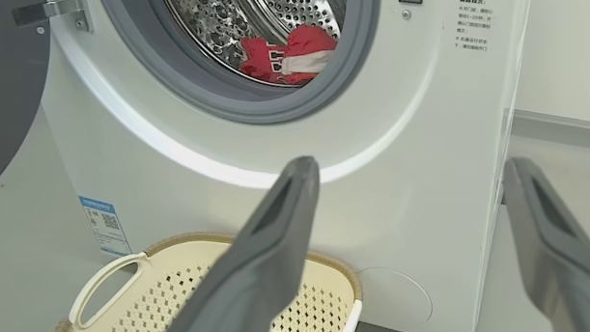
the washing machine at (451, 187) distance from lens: 44.9 cm
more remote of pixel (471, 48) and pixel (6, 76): pixel (6, 76)
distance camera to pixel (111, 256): 81.1 cm
